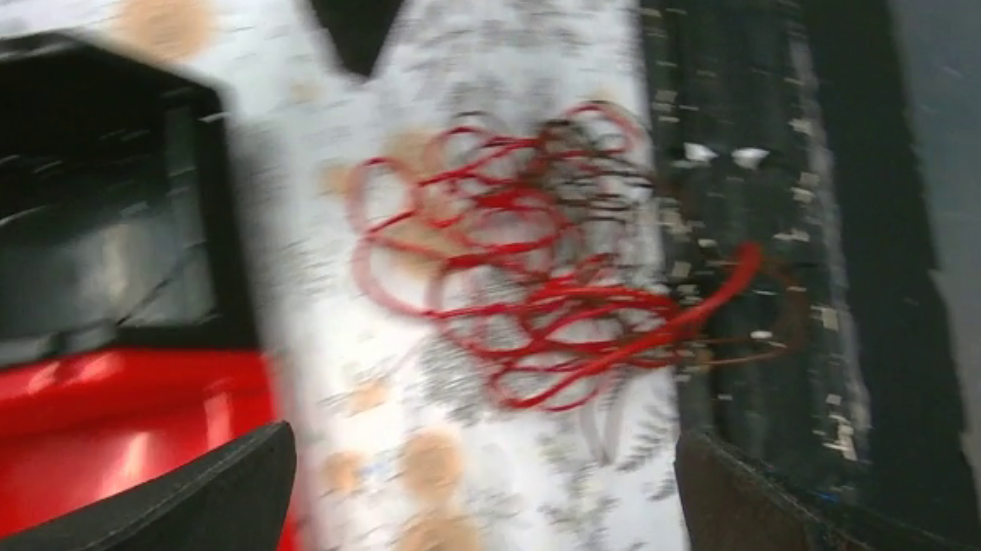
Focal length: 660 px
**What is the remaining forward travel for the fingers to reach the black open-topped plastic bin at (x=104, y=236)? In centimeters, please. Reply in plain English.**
Depth-wise, along the approach, the black open-topped plastic bin at (x=104, y=236) lies in front of the fingers by 15.5 cm.

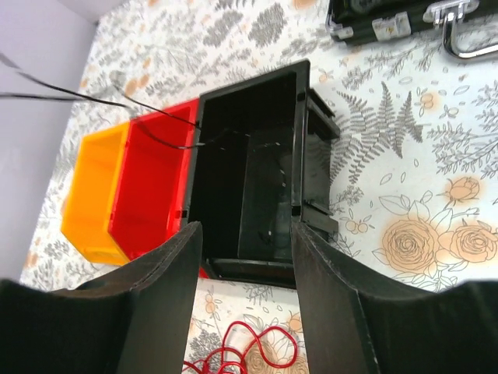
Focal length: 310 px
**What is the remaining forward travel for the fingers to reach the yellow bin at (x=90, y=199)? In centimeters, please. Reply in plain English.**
Depth-wise, along the approach, the yellow bin at (x=90, y=199) lies in front of the fingers by 19.2 cm.

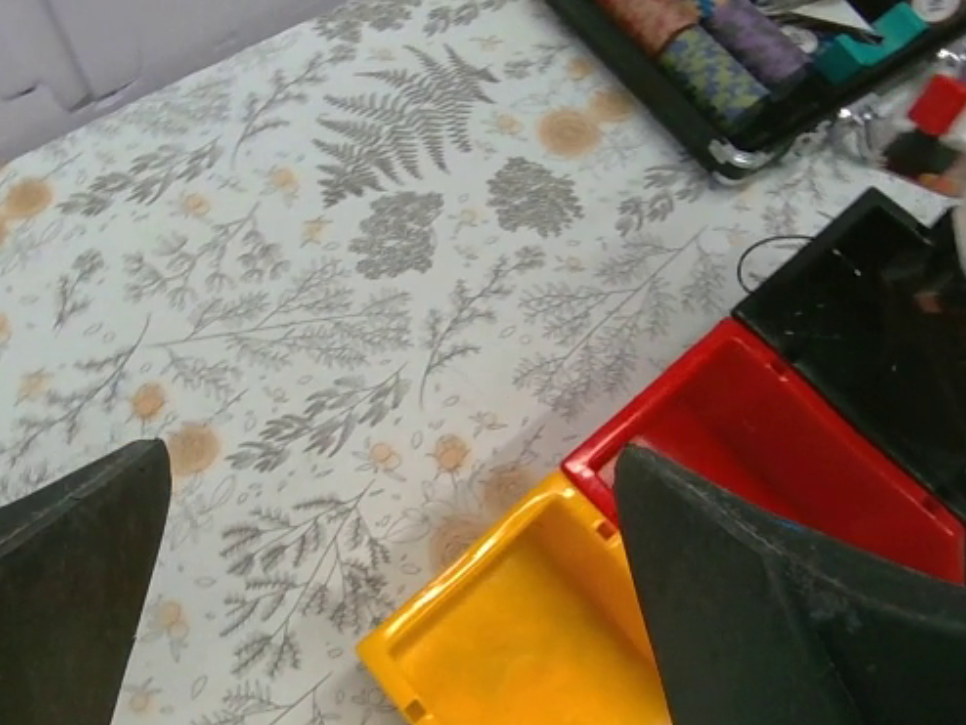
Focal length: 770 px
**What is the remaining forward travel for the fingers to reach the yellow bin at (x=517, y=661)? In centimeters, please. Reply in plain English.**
Depth-wise, along the approach, the yellow bin at (x=517, y=661) lies in front of the fingers by 5.2 cm.

